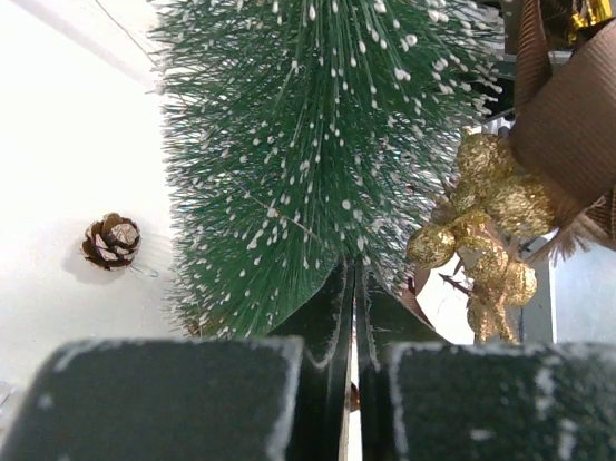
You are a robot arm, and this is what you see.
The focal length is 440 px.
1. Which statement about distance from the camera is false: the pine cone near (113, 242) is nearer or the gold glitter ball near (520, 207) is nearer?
The pine cone is nearer.
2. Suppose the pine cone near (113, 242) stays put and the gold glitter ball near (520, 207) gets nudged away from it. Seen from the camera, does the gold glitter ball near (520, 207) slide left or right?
Right.
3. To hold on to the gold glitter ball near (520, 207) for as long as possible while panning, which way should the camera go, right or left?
Right.
